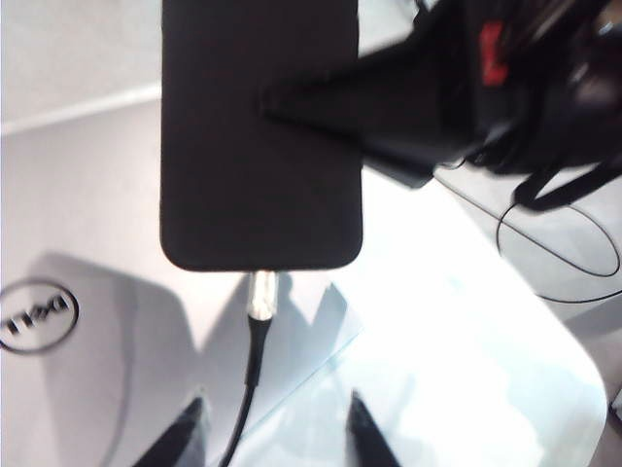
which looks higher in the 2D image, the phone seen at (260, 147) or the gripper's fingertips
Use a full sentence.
The phone seen at (260, 147) is higher in the 2D image.
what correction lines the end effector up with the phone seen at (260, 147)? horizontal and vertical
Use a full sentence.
Depth aside, aligning with the phone seen at (260, 147) needs a move of 14 mm left and 27 mm up.
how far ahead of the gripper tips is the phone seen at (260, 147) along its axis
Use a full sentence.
The remaining forward travel before the fingers are even with the phone seen at (260, 147) is 98 mm.
